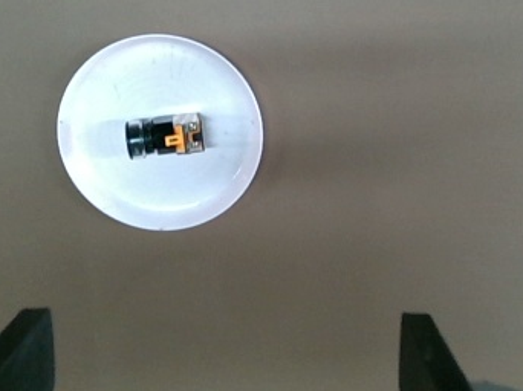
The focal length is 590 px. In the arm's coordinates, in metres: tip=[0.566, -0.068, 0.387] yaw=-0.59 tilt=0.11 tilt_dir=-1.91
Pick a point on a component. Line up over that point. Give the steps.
Component: at (170, 133)
Where the gripper would land: (243, 87)
Error right in the picture ≈ -0.065 m
Error up in the picture ≈ -0.035 m
Picture right, in the arm's axes = (cos(yaw), sin(yaw)) = (cos(-0.59), sin(-0.59)) = (0.831, -0.556)
Picture up, in the arm's axes = (-sin(yaw), cos(yaw)) = (0.556, 0.831)
Move = error right × picture right + error up × picture up = -0.065 × (0.831, -0.556) + (-0.035) × (0.556, 0.831) = (-0.073, 0.007) m
Target = tip + move = (0.566, -0.068) + (-0.073, 0.007) = (0.493, -0.061) m
Length of the move = √((-0.073)² + 0.007²) = 0.073 m
Lined up before the move (within 0.02 m)? 0.073 ≥ 0.02, so no
